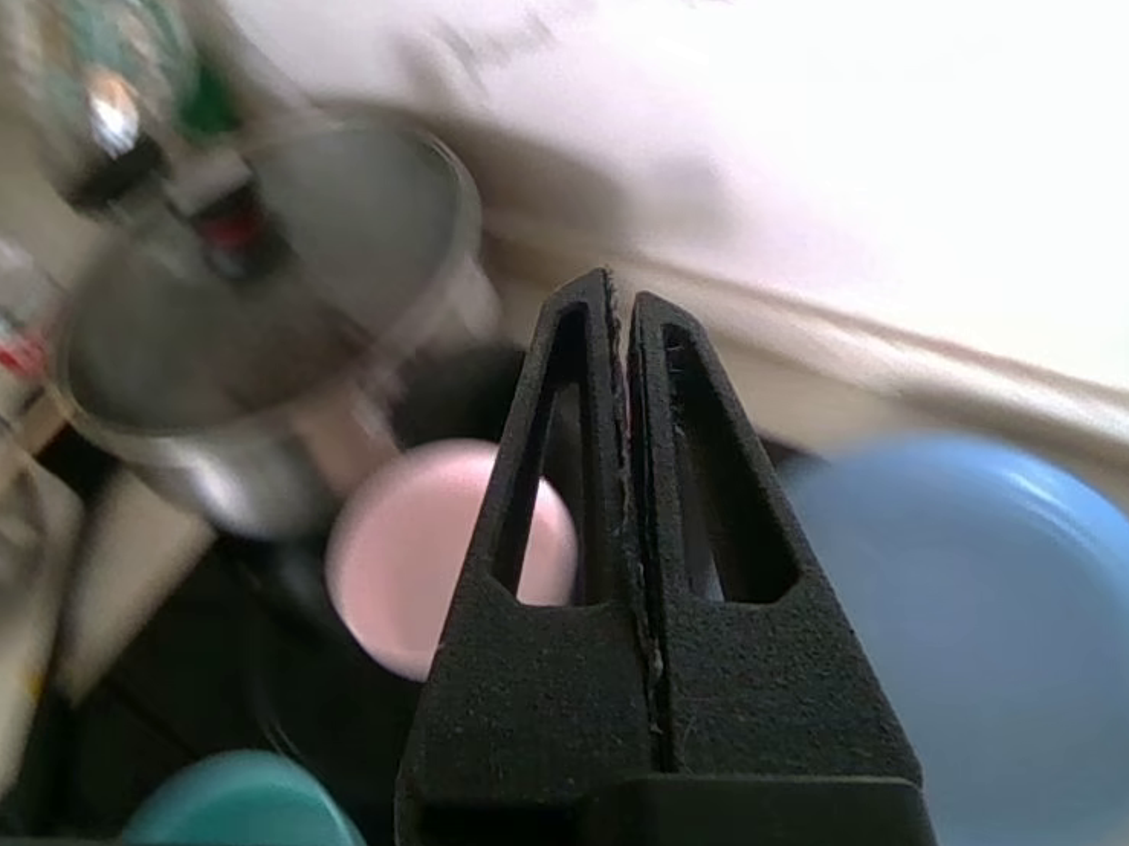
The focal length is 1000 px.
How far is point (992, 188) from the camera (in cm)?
44.5
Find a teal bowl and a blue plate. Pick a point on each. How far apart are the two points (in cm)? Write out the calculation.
Teal bowl: pixel (245, 799), depth ≈ 46.9 cm
Blue plate: pixel (1012, 596), depth ≈ 45.2 cm
Gap across the image ≈ 37.1 cm
Depth gap = 46.9 - 45.2 = 1.7 cm
Distance = sqrt(gap across the image^2 + depth gap^2) = sqrt(37.1^2 + 1.7^2) = 37.1 cm
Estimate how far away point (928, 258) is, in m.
0.489
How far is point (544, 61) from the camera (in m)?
0.528
